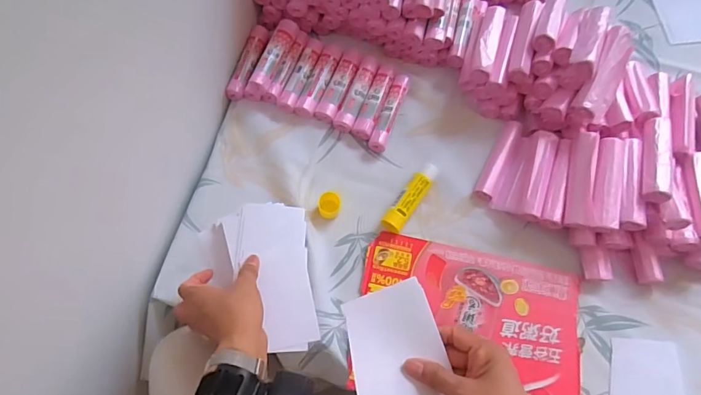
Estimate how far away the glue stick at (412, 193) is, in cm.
60.1
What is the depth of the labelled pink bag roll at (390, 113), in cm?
64.6
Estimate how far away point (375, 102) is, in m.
0.646
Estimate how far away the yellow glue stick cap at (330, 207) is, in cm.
59.6
